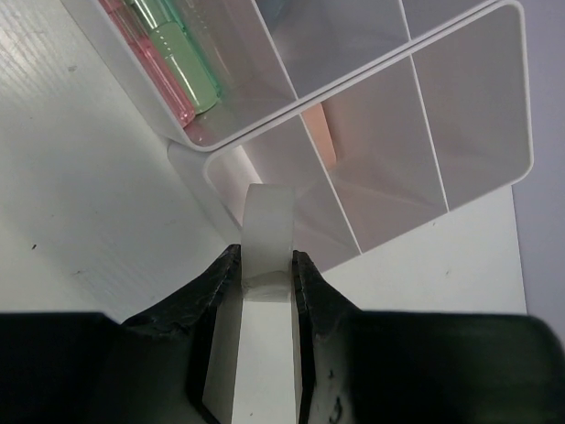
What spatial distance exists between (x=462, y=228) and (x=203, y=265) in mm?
320

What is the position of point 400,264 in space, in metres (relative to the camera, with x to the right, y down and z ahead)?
(0.125, 0.055, 0.380)

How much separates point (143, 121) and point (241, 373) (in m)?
0.21

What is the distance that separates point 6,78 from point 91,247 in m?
0.10

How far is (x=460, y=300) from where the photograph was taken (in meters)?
0.47

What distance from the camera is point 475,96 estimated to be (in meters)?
0.20

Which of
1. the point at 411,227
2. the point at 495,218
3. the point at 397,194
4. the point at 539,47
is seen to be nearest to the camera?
the point at 411,227

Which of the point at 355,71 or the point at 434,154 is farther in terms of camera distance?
the point at 434,154

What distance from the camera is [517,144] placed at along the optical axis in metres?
0.20

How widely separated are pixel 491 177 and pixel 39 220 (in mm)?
257

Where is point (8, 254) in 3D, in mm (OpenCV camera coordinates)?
(-149, 23, 193)

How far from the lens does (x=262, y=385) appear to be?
1.045 feet

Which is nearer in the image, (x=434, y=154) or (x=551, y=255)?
(x=434, y=154)

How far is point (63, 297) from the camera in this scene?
21.3 cm

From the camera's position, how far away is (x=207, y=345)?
7.3 centimetres

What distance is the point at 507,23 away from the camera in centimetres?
16.1

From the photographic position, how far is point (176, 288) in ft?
0.82

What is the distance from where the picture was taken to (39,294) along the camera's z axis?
20.6cm

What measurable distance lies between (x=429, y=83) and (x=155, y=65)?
15.1cm

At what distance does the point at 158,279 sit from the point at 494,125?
226mm

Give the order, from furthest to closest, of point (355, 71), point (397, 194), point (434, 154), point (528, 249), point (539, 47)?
1. point (528, 249)
2. point (539, 47)
3. point (397, 194)
4. point (434, 154)
5. point (355, 71)

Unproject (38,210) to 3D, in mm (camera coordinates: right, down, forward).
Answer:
(-134, -1, 196)

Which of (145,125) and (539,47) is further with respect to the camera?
(539,47)
